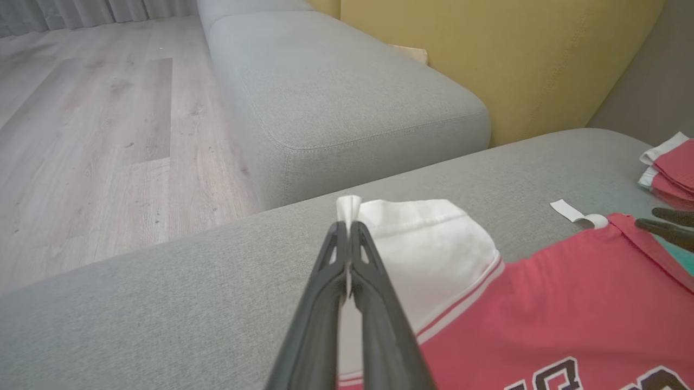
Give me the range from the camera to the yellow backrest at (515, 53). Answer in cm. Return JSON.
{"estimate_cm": 59.4}
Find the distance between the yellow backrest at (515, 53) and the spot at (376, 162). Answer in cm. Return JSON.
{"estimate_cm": 42.9}
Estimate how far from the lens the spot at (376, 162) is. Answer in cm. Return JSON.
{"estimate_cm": 52.6}
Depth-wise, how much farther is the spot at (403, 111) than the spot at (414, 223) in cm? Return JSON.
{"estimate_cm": 39.3}
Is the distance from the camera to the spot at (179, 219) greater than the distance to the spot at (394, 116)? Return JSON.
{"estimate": true}
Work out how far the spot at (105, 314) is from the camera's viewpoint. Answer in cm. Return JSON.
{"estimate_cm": 22.0}
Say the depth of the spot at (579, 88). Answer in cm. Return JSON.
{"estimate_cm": 58.9}
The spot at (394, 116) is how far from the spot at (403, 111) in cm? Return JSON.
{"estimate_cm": 2.6}
